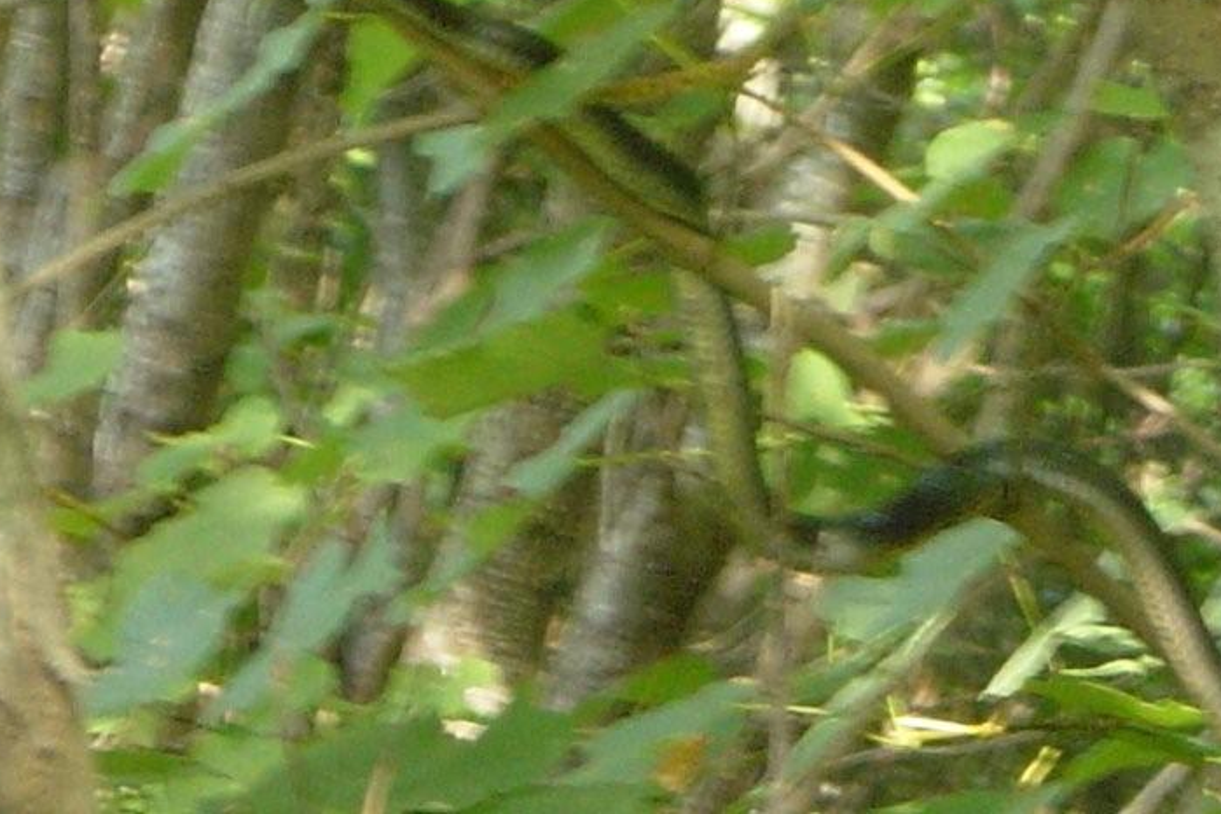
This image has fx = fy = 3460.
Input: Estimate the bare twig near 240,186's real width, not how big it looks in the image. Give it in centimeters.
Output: 0.9 cm.
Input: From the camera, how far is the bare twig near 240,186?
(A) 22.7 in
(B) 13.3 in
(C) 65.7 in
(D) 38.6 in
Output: C
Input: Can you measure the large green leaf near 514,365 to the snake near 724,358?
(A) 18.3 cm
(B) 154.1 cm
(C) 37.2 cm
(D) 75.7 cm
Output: A
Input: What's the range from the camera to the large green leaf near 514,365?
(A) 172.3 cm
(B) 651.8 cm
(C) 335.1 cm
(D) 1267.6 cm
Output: A
